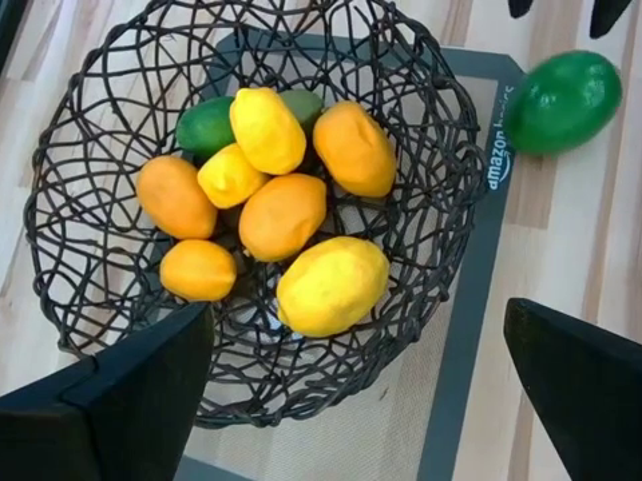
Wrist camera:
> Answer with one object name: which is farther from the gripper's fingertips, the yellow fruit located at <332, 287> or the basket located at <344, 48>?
The basket.
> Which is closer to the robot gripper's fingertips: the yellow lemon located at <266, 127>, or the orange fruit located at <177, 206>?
The yellow lemon.
